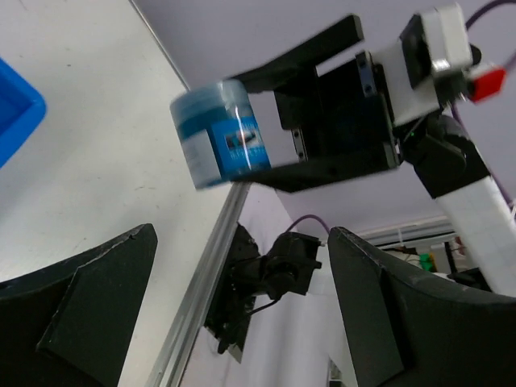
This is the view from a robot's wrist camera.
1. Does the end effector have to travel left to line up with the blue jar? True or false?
true
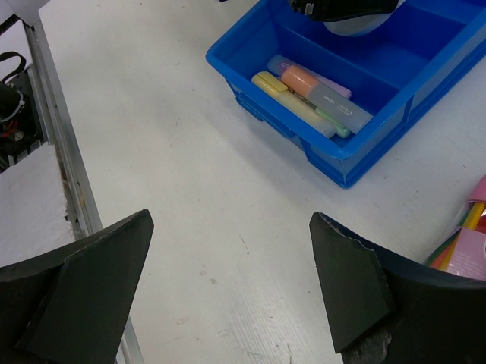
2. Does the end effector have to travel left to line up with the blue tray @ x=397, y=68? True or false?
false
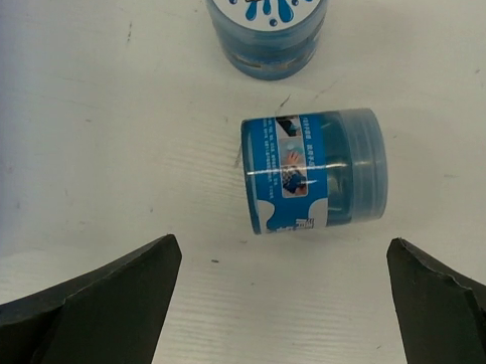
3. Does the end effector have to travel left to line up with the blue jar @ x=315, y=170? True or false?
false
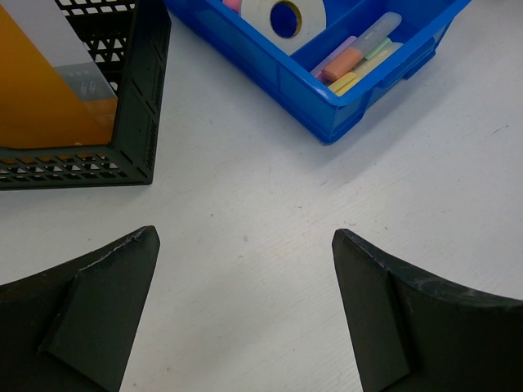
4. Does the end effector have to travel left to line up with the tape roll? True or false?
false
